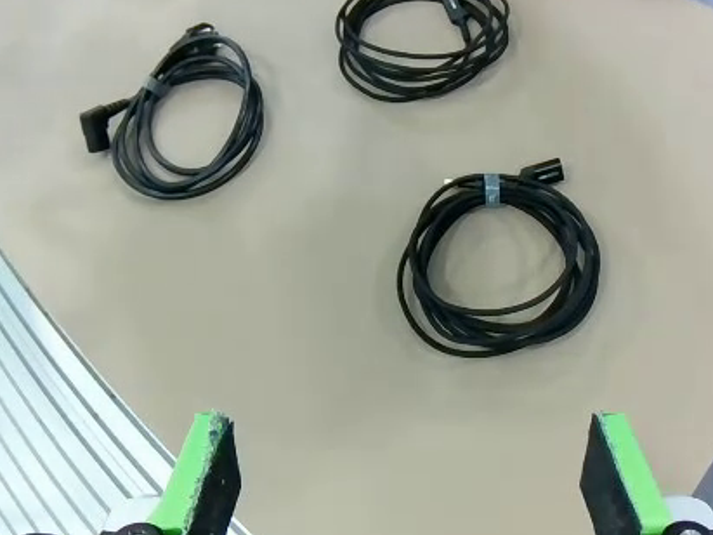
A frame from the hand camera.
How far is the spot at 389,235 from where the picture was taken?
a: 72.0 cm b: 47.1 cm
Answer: b
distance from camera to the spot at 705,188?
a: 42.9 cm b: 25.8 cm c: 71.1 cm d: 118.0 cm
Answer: a
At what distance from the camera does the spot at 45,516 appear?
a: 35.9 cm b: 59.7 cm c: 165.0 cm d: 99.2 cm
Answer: b
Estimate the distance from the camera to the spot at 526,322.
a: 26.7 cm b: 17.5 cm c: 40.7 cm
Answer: c
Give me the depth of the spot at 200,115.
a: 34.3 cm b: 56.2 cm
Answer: b
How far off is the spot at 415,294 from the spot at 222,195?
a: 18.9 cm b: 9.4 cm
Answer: a
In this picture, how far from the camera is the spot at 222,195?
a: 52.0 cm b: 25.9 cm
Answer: a
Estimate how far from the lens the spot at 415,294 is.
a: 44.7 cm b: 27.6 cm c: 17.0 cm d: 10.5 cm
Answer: a
